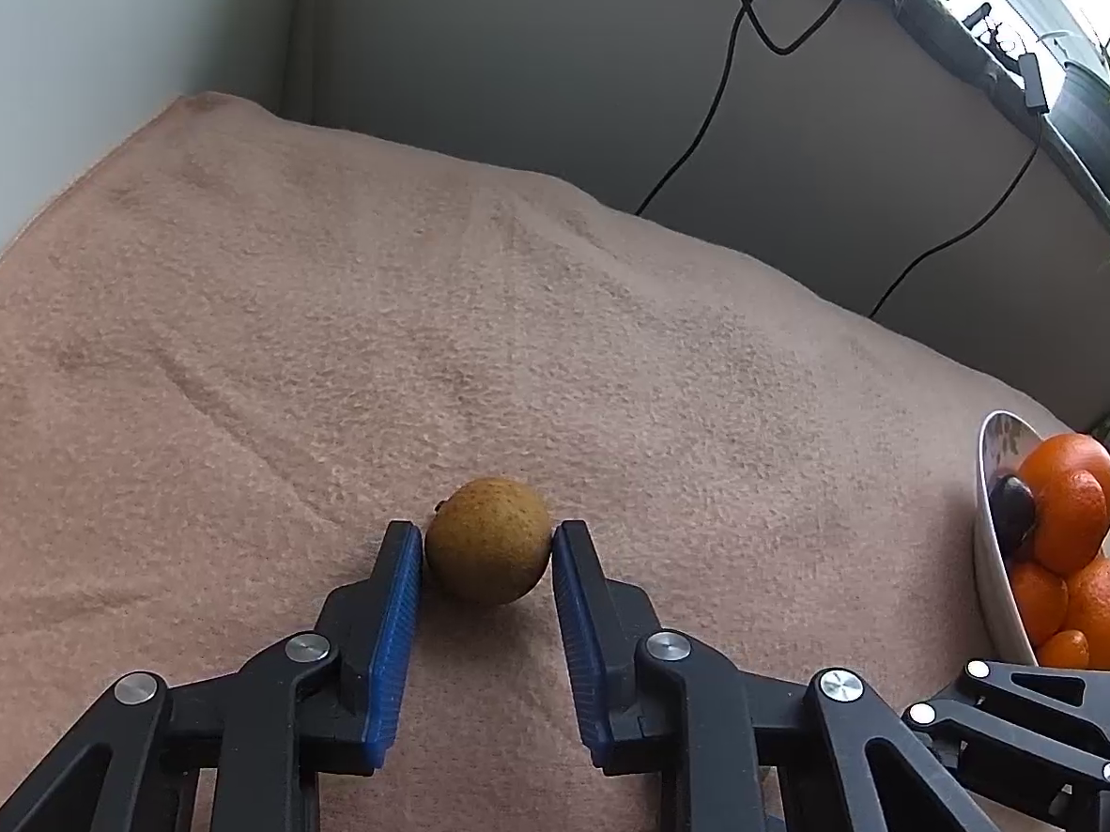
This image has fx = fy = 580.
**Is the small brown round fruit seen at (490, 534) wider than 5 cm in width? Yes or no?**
no

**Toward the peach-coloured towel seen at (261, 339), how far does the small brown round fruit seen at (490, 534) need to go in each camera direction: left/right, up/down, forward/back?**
left by 6.2 cm, up by 4.2 cm, forward by 3.6 cm

